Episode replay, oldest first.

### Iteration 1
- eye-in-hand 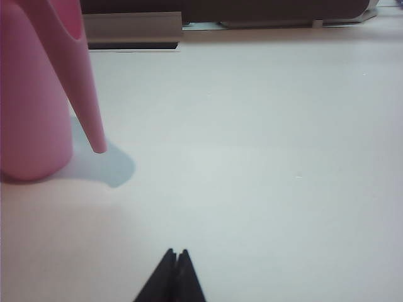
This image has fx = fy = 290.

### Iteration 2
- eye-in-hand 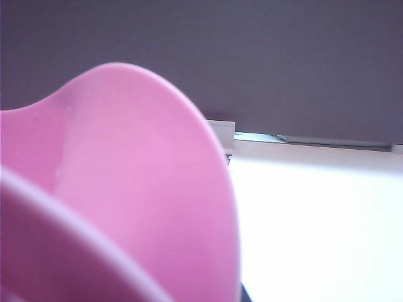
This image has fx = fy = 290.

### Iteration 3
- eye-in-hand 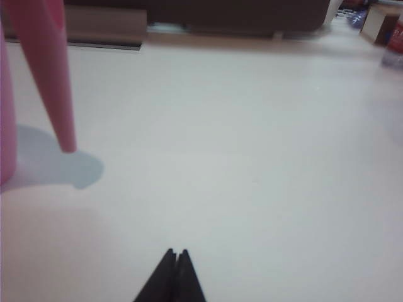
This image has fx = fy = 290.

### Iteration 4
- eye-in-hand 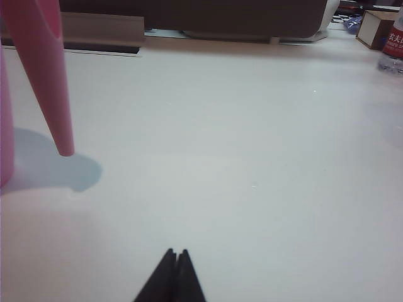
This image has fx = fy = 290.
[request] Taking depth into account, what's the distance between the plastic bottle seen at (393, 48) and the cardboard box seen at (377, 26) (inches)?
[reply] 7.3 in
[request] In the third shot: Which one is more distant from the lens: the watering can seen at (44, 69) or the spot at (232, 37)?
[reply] The spot at (232, 37)
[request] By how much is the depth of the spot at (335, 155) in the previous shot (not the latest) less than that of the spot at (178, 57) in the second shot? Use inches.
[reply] 7.7 in
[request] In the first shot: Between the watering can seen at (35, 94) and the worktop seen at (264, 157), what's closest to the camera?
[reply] The watering can
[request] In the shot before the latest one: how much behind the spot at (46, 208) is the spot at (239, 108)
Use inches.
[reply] 6.9 in
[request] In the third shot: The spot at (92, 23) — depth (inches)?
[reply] 27.0 in
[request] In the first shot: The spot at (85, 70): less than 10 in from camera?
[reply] Yes
